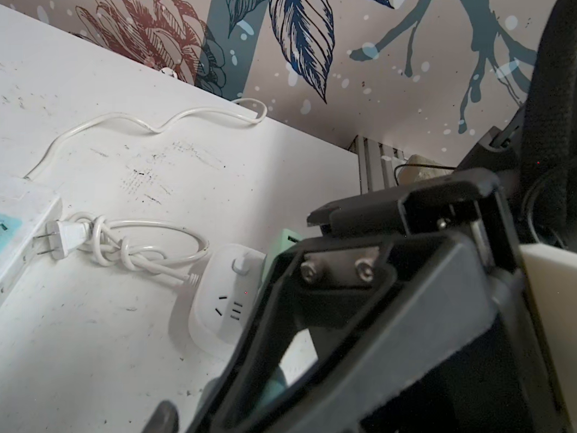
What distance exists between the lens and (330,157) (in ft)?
1.931

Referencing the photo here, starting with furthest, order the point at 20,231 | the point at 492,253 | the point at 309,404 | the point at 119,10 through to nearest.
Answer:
1. the point at 119,10
2. the point at 20,231
3. the point at 492,253
4. the point at 309,404

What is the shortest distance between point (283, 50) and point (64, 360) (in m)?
0.502

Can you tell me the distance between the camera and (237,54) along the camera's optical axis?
595mm

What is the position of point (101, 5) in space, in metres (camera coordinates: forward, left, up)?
(0.562, 0.308, 0.324)

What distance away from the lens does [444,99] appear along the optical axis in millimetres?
618

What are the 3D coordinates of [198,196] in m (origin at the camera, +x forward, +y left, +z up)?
(0.420, 0.107, 0.022)

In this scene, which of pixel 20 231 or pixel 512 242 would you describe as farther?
pixel 20 231

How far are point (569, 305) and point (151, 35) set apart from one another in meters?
0.647

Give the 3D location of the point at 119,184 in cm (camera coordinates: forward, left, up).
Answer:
(38.4, 18.7, 3.4)

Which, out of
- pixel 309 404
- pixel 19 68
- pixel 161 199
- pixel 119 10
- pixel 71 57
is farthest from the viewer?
pixel 119 10

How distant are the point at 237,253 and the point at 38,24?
48.8cm

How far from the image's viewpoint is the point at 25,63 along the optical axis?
0.449 m

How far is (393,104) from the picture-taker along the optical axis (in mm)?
630

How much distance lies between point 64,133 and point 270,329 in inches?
15.88

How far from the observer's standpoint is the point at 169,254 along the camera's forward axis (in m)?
0.354

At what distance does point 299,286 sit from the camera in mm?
118

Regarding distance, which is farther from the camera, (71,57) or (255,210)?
(71,57)

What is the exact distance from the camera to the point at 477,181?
10.4 centimetres

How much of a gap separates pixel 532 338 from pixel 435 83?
571 mm

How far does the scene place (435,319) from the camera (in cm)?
8.4

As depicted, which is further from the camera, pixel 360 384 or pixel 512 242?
pixel 512 242

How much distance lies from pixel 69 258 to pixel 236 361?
0.926 feet
